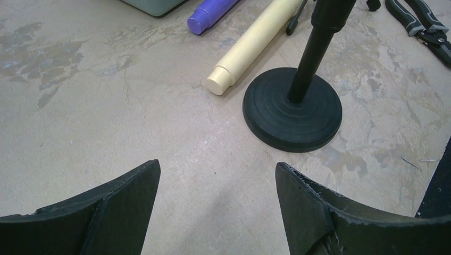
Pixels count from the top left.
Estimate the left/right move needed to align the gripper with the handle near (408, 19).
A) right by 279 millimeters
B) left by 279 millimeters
A
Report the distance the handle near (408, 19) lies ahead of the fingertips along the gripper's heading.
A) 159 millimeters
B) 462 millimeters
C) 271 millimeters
C
